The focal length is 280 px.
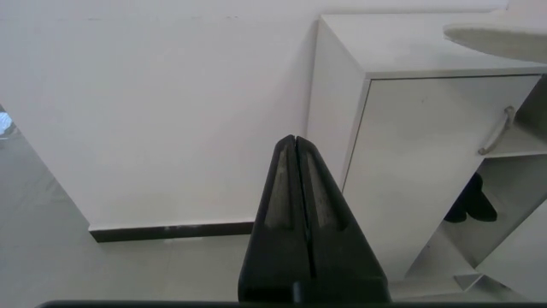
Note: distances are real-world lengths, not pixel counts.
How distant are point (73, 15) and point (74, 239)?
74.6 cm

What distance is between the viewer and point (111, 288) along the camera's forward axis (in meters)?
0.805

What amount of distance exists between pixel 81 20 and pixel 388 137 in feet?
1.785

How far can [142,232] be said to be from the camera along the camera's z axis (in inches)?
35.07

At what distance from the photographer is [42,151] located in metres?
0.654

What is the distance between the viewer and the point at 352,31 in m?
0.430

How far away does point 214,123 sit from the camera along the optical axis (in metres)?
0.645

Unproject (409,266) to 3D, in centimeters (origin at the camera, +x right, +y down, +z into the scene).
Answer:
(33.5, 26.6, 67.5)

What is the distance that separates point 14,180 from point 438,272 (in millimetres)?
1504

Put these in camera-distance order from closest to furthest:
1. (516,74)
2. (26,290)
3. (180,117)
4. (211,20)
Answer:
(516,74) < (211,20) < (180,117) < (26,290)

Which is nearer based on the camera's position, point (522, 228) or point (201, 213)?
point (522, 228)

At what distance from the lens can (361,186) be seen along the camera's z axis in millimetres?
459

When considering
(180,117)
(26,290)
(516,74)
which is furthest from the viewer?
(26,290)

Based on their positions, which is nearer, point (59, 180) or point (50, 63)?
point (50, 63)

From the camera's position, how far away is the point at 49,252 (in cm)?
88.3

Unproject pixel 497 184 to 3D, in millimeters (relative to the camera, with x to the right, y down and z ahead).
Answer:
(545, 66, 670)

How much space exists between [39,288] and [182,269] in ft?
1.329

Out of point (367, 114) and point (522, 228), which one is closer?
point (367, 114)

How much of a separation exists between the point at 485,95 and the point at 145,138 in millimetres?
646

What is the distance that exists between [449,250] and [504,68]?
618 millimetres

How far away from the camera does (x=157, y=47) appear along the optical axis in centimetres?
52.1

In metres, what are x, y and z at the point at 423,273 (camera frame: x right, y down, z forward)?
(0.403, 0.309, 0.738)

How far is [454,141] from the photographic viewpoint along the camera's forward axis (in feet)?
1.349
